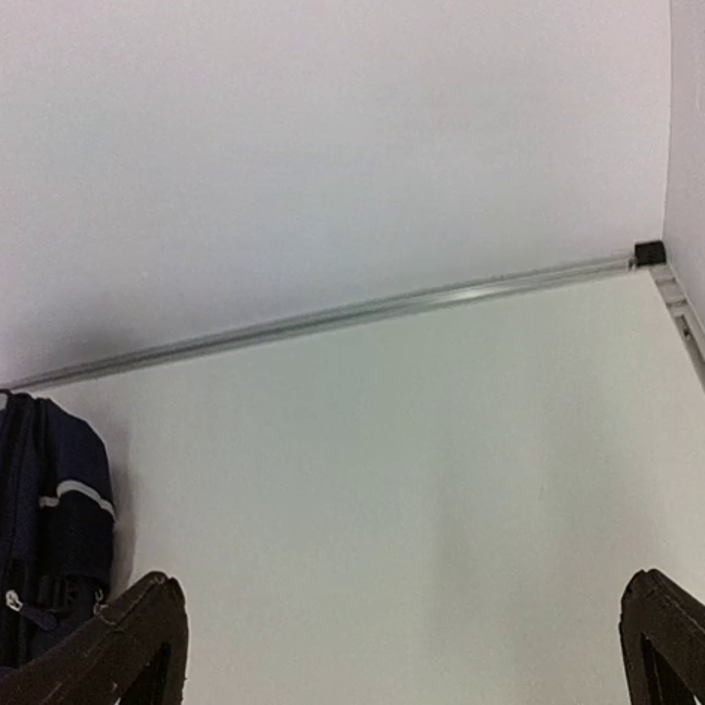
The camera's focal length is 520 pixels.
1. Estimate how much forward motion is left before the fingertips come level with the metal strip at pixel x=427, y=300.
41.0 cm
2. Does the metal strip at pixel x=427, y=300 lie on the left-hand or right-hand side of the gripper?
Right
3. Is the bag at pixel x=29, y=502 positioned to the left or right of the gripper in this frame?
Left
4. Along the gripper's pointing direction, how far is the fingertip plane from the bag?
17.5 cm
